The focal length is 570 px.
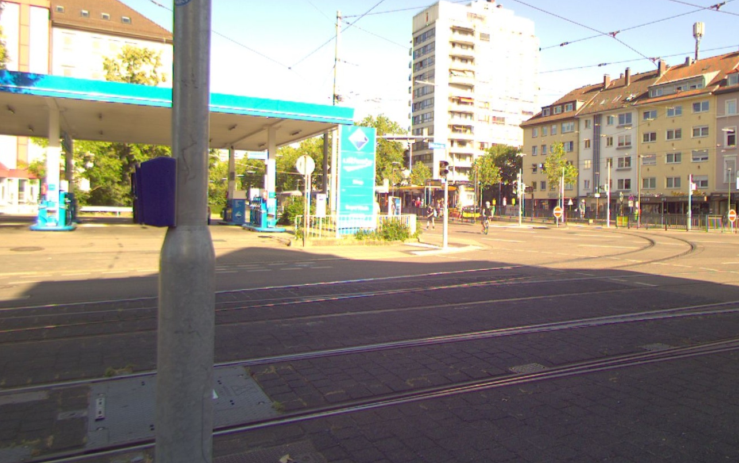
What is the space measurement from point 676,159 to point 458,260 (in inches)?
2418

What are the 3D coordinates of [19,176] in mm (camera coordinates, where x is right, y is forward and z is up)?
(-29613, 51853, 4595)

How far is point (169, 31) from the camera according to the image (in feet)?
5.37

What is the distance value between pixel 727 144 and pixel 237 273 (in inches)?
2476

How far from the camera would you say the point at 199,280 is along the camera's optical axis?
32.5 ft

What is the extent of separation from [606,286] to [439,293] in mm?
2858

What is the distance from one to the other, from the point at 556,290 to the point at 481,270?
2.53 m

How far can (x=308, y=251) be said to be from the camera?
1617 centimetres

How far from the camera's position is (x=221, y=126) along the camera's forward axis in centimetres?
2866

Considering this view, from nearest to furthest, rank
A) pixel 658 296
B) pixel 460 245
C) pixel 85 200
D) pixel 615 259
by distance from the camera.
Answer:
pixel 658 296
pixel 615 259
pixel 460 245
pixel 85 200

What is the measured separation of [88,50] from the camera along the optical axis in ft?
189

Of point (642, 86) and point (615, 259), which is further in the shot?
point (642, 86)

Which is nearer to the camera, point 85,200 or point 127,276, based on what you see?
point 127,276

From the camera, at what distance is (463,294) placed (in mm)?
8240

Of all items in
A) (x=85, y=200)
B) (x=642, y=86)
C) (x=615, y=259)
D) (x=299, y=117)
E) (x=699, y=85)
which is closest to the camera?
(x=615, y=259)

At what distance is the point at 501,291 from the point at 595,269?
388 cm

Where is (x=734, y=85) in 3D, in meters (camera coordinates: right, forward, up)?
(39.30, 56.31, 14.98)

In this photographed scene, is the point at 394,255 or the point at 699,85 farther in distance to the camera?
the point at 699,85

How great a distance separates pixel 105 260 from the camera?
14.2 meters

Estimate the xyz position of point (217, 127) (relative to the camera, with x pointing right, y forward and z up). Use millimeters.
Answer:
(-7606, 29433, 5050)

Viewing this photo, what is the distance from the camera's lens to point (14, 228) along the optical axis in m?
20.8

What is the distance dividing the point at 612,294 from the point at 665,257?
6726mm

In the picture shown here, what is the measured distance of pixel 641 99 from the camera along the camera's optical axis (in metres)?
66.4
